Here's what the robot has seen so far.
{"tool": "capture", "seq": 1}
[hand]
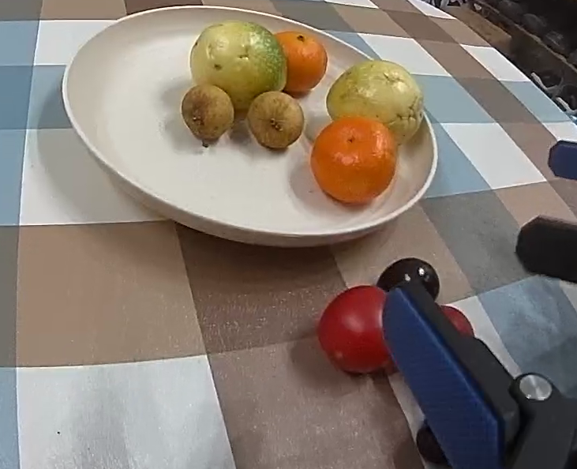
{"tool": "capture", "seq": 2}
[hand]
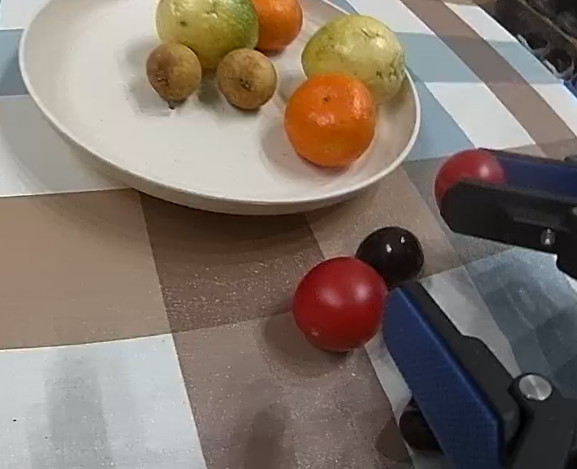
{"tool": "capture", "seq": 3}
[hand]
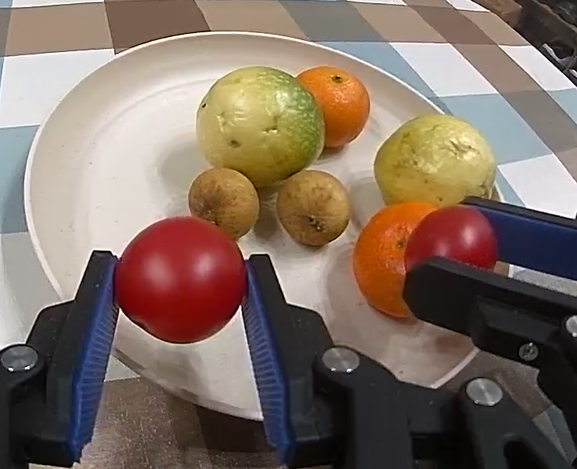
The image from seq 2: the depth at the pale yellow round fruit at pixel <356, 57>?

It's roughly 21.5 centimeters from the lens.

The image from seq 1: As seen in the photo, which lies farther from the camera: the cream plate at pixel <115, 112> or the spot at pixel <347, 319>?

The cream plate at pixel <115, 112> is further.

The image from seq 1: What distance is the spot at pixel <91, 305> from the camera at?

Approximately 16.4 centimeters.

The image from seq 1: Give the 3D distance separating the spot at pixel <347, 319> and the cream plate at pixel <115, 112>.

I get 15.6 centimeters.

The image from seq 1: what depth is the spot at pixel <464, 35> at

It's about 47.8 centimeters away.

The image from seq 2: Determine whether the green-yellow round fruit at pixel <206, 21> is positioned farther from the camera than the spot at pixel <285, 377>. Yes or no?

Yes

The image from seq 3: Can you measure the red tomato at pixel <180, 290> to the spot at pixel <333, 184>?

Around 8.9 centimeters.

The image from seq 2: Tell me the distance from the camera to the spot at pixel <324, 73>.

I'd say 22.5 centimeters.

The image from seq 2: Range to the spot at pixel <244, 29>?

Close to 21.4 centimeters.

